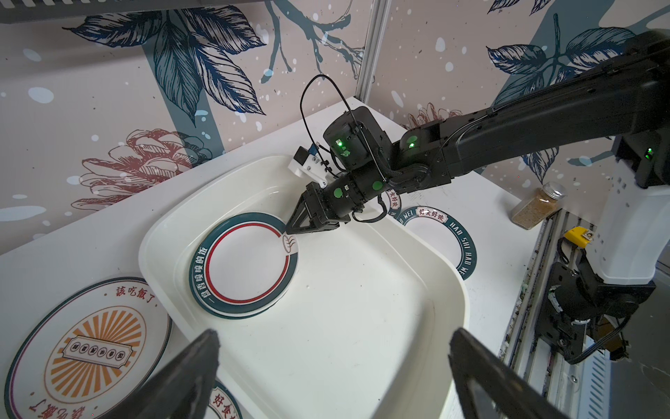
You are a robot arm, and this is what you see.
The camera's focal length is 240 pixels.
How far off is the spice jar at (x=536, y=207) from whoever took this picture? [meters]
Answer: 0.553 meters
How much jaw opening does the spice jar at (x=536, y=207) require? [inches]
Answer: 2.2 inches
